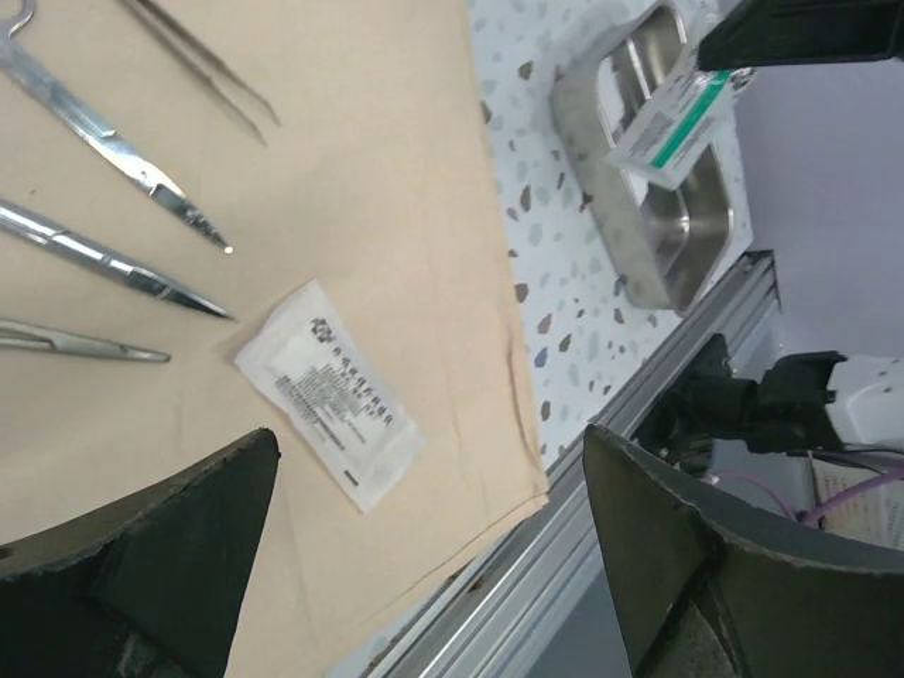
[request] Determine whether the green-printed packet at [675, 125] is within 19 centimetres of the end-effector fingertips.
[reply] no
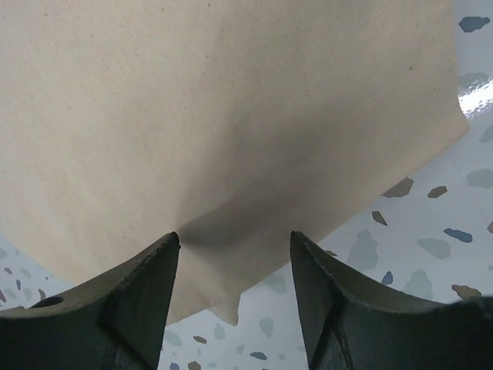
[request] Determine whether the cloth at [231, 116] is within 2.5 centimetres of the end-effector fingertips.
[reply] no
